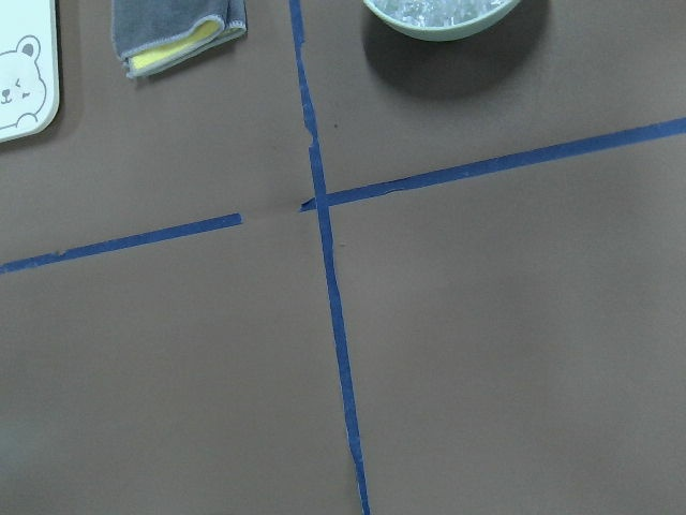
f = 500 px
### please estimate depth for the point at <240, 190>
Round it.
42 centimetres

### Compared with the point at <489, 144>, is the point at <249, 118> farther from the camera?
Yes

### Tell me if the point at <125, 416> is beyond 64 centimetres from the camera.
No

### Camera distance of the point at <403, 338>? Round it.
37 centimetres

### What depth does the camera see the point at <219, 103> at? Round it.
42 centimetres

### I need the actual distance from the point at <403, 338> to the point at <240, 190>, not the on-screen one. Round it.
18 centimetres

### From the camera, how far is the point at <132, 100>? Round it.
45 centimetres

